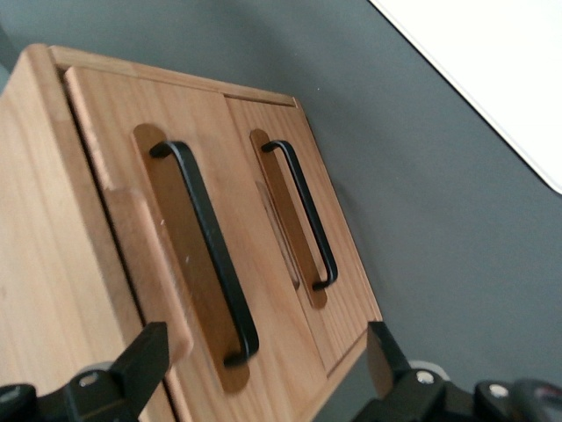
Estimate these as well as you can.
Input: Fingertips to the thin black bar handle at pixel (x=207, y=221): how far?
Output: 101 millimeters
